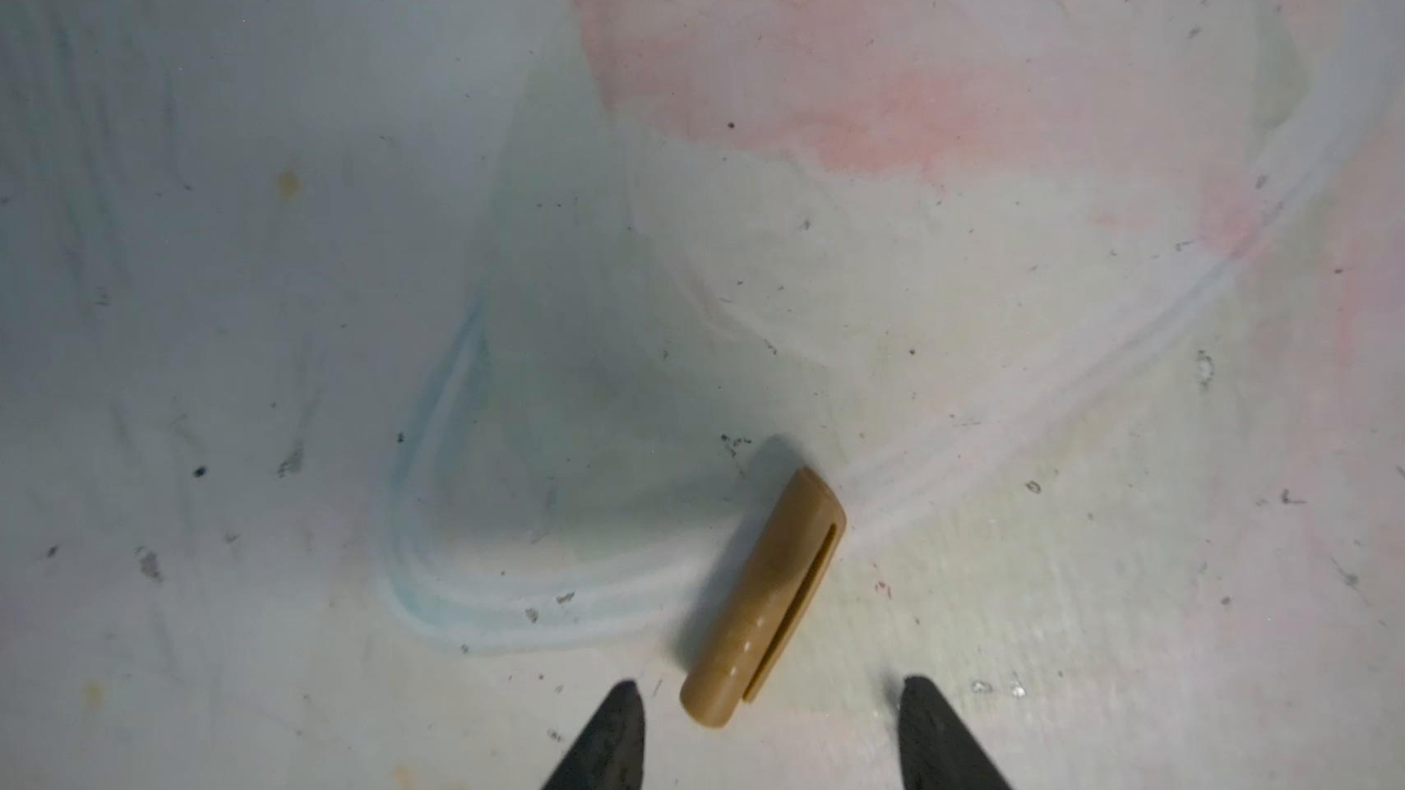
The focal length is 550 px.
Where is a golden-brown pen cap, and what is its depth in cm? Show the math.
Position in the image: (802, 532)
Edge pixels: (736, 586), (800, 619)
Size in pixels = √((800 − 736)² + (619 − 586)²) = 72 px
Actual size ≈ 1.7 cm
Depth = focal length × actual size / size in pixels = 550 × 1.7 / 72 = 13.0 cm
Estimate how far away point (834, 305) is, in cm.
12.5
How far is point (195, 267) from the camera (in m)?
0.122
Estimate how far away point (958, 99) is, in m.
0.122
